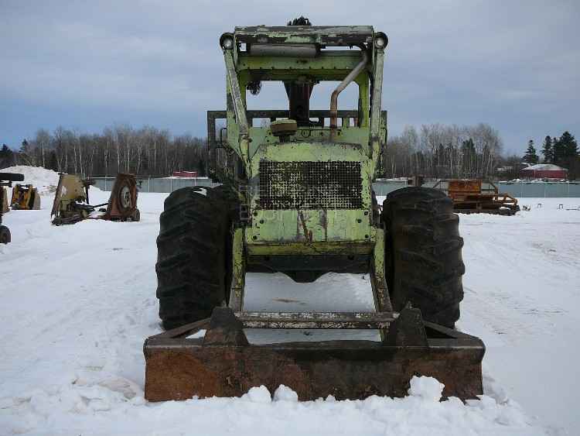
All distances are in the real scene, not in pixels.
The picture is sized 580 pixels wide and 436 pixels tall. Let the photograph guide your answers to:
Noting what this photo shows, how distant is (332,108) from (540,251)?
29.3 feet

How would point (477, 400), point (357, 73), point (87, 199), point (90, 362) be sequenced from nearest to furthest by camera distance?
point (477, 400), point (90, 362), point (357, 73), point (87, 199)

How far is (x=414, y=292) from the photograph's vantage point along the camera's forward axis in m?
4.26

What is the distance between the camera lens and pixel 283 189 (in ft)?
13.7

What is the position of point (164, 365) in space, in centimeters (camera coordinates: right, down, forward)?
(-80, 94, 329)

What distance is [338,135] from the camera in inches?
200

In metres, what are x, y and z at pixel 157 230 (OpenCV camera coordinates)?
(-4.11, 0.38, 16.02)

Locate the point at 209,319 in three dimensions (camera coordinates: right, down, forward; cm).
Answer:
(-57, 72, 366)

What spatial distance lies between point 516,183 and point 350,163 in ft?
158

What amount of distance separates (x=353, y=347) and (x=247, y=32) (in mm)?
3045

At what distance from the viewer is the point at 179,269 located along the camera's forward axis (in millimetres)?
4406

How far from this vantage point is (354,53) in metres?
5.16

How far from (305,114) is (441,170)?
67463mm

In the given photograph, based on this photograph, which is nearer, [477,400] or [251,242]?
[477,400]

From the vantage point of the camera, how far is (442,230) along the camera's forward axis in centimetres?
431

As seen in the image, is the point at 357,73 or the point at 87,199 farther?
the point at 87,199

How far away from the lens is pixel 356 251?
424cm

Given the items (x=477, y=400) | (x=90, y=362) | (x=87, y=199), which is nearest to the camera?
(x=477, y=400)

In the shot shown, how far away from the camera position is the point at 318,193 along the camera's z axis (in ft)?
13.6

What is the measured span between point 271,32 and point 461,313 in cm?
374

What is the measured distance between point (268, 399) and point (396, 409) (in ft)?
2.53

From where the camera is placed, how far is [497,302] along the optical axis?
6.66 metres

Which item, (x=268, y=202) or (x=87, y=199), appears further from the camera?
(x=87, y=199)
